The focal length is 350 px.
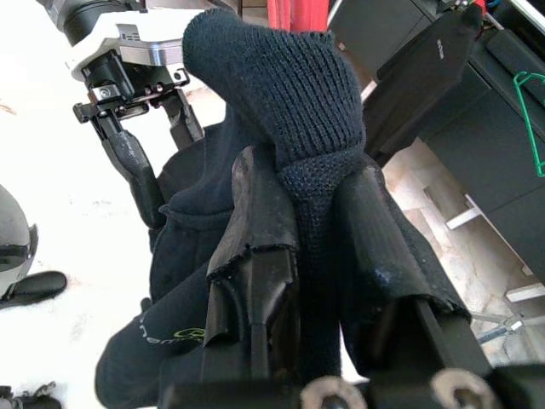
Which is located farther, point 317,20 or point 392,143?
point 392,143

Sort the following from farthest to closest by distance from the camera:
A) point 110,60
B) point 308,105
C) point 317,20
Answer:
point 110,60
point 317,20
point 308,105

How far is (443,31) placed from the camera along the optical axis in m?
0.869

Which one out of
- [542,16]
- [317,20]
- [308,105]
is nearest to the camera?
[308,105]

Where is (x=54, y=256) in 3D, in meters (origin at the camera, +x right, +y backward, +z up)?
(-0.541, -0.851, -0.144)

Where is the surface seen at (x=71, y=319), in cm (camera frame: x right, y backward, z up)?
(-47.1, -80.3, -28.2)

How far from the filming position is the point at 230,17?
8.2 cm

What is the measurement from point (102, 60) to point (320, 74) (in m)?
0.190

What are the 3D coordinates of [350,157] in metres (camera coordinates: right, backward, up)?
(0.016, -0.072, 0.009)

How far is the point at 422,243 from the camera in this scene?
6.6cm

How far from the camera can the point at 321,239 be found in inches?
2.73

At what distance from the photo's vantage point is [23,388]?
0.711 metres

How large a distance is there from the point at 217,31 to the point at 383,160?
0.967 meters

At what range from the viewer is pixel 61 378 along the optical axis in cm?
74.2

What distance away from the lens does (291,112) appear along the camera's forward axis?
2.69 inches

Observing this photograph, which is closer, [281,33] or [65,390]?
[281,33]

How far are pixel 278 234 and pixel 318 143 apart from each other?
0.021 meters

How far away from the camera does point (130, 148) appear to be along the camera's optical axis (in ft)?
0.754

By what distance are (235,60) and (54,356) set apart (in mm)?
912

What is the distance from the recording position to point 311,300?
7.2cm

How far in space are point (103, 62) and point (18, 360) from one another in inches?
31.56

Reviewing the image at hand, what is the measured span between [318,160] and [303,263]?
0.021 m

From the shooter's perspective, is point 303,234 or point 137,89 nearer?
point 303,234
